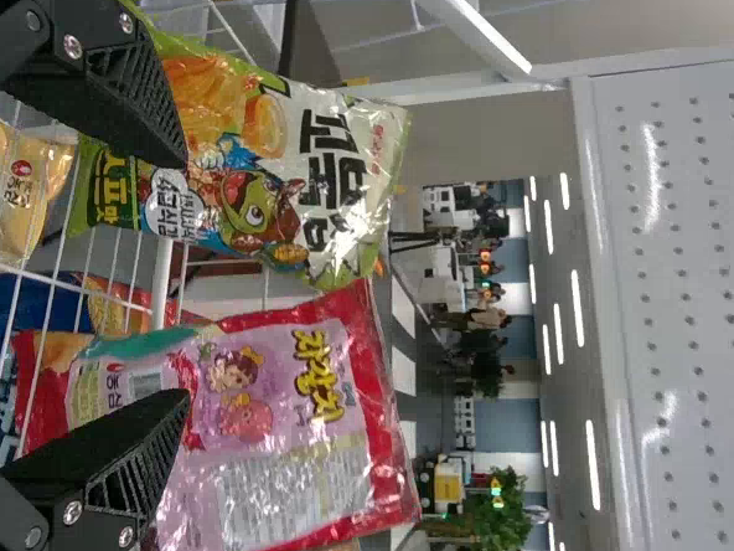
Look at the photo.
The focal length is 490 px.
Judge whether the point at [707, 114] lies more than 70cm away from the camera. (yes/no) no
Depth to the green bag at pixel [242, 168], please. (Unit: centimeters) 33.9cm
Next: the point at [67, 416] or the point at [363, 439], which is closer to the camera? the point at [67, 416]
Say how far the green bag at pixel [242, 168] is from the point at [67, 416]. (Unit: centimeters) 18.8cm
Given the point at [26, 169] and the point at [655, 279], return the one closer to the camera. the point at [655, 279]
If I'm looking through this camera, how far away is the point at [175, 541], in centimeters? 28.5cm
Tell me how far it is between the point at [225, 462] and the point at [707, 114]. (Unit: centimeters) 40.5cm
